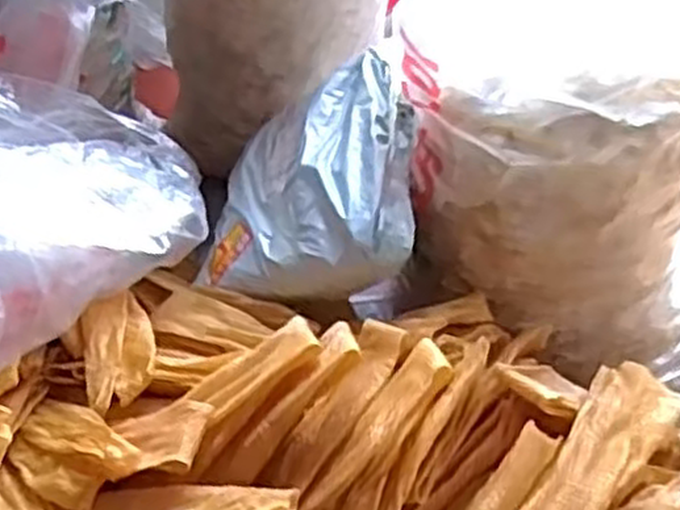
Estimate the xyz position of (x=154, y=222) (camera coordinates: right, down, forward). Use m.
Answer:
(-0.233, -0.040, 1.080)

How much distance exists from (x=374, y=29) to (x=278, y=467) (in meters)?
0.788

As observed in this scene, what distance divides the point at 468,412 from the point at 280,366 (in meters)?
0.204

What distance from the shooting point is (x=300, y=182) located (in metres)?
1.147

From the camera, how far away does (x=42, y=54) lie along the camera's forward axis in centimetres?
115.5

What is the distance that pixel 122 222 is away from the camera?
105.8 cm

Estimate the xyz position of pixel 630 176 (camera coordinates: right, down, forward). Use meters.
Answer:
(0.317, -0.085, 1.059)

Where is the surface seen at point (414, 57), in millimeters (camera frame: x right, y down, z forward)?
(82, -233, 1091)

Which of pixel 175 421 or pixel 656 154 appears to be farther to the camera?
pixel 656 154

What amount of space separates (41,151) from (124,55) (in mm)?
374

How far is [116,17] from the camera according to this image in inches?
53.51

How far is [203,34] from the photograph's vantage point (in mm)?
1345

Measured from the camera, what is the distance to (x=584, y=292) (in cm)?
110.8

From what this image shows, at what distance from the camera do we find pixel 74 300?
3.334 ft

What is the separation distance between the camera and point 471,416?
0.936m

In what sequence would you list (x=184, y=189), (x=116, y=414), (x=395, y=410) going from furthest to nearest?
(x=184, y=189) → (x=116, y=414) → (x=395, y=410)

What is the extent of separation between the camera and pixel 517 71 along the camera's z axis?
1.061 meters

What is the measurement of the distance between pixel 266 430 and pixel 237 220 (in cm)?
39.6

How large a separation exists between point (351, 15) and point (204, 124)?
292mm

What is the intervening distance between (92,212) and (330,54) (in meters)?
0.510

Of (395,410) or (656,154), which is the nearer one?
(395,410)

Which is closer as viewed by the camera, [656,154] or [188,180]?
[656,154]

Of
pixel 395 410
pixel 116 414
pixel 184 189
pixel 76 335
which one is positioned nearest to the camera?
pixel 395 410
